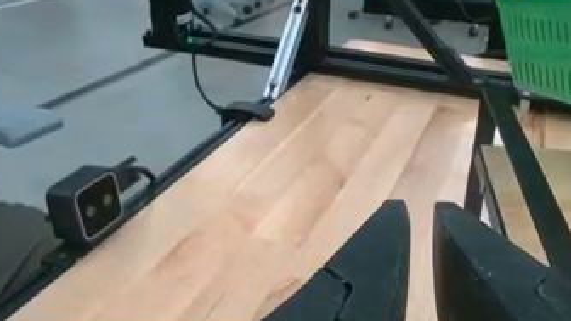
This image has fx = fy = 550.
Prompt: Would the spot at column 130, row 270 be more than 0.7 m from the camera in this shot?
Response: No

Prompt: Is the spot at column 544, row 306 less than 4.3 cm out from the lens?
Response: No

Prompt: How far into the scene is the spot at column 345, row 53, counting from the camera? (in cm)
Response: 81.5 cm

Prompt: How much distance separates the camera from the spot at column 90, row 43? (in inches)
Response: 139.7 in

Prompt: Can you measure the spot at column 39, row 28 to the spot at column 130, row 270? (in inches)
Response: 149.0 in

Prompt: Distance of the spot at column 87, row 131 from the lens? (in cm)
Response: 251.3 cm

